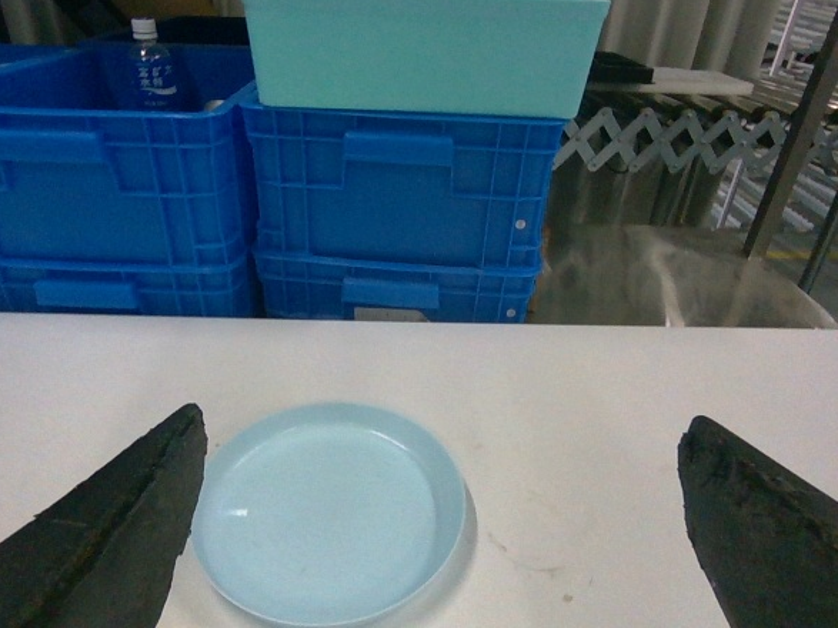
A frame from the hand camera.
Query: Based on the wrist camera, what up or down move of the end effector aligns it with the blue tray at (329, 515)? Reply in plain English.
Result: 252 mm down.
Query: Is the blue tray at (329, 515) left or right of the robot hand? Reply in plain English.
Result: left
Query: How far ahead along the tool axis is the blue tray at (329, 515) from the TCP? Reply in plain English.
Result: Looks like 185 mm.
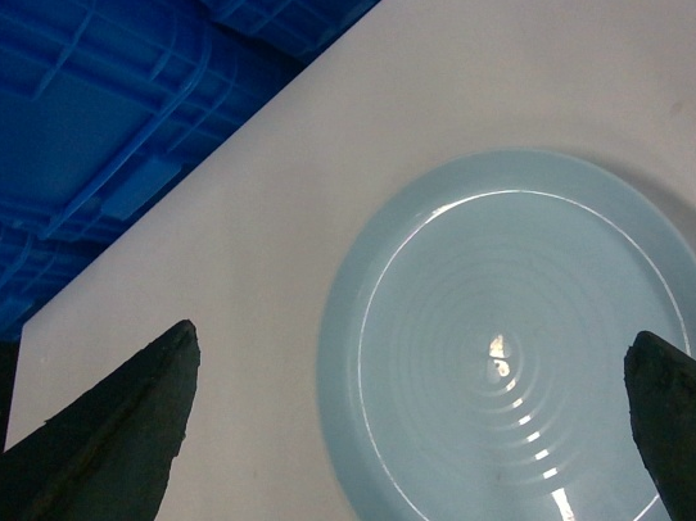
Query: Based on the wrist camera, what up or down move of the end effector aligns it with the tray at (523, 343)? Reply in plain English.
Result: 87 mm down.
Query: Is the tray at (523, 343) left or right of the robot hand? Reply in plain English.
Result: right
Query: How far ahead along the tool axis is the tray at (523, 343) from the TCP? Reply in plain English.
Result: Looks like 94 mm.
